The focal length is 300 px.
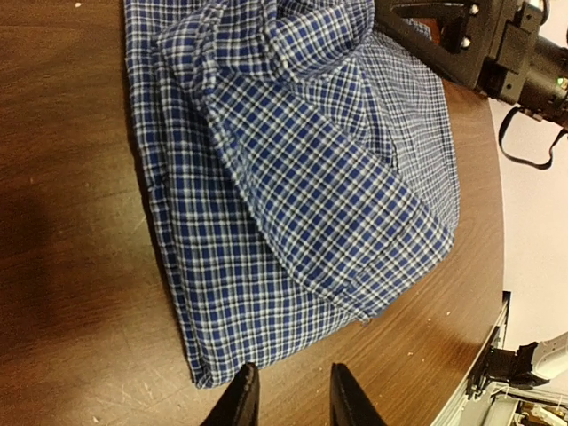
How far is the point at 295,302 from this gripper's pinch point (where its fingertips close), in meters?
0.052

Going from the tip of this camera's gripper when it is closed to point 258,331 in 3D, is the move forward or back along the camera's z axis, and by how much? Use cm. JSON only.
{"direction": "forward", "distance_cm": 4.1}

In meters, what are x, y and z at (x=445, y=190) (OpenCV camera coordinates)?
(0.148, -0.030, 0.262)

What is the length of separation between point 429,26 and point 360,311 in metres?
0.395

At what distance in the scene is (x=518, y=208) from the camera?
0.550m

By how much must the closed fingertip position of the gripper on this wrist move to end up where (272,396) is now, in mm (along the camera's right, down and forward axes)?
(-13, 56, 73)

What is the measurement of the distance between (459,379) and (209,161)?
0.516 m

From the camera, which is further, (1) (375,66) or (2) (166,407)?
(1) (375,66)

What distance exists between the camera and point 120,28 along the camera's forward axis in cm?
10.8

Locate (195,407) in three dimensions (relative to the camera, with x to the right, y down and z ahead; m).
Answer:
(-0.052, 0.100, 0.134)

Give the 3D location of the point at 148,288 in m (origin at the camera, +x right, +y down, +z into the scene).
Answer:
(-0.065, 0.031, 0.124)

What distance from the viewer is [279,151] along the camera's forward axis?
0.126 meters

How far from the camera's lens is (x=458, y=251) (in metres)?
0.352

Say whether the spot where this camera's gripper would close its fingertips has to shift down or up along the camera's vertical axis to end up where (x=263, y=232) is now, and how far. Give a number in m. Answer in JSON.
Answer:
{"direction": "up", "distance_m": 0.048}

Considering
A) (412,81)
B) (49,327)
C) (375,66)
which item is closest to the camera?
(49,327)

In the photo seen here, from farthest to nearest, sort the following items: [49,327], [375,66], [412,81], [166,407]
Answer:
[412,81]
[375,66]
[166,407]
[49,327]

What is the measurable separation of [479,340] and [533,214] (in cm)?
31.5

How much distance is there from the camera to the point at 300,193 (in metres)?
0.129

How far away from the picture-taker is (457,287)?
0.355m

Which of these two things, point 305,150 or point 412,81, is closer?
point 305,150

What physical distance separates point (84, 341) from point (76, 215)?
0.182 ft

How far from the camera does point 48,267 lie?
0.095 metres

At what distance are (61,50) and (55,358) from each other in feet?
0.450

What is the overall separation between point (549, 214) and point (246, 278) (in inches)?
27.60

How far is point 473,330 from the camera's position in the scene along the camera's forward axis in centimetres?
42.5

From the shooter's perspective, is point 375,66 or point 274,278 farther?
point 375,66

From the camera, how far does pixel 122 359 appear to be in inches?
4.46
